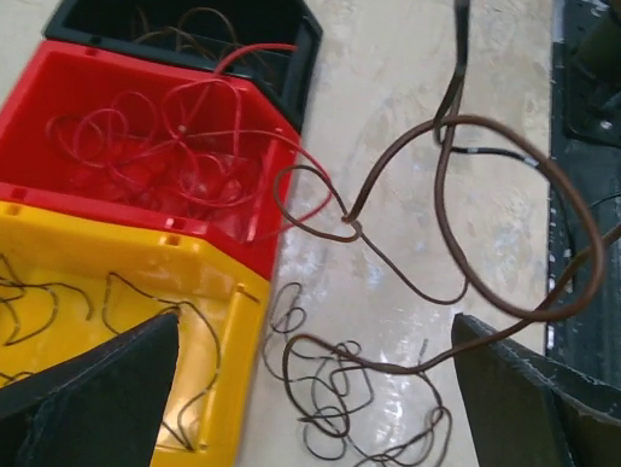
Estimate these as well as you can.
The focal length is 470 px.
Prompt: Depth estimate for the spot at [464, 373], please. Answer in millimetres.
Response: 136

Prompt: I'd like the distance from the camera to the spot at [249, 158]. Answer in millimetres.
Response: 365

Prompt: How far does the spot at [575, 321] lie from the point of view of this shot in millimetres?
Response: 354

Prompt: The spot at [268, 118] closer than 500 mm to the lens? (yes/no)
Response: yes

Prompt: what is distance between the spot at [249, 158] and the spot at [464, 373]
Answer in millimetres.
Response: 266

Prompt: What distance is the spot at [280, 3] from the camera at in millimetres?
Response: 396

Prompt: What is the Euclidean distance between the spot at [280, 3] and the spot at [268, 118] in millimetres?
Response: 123

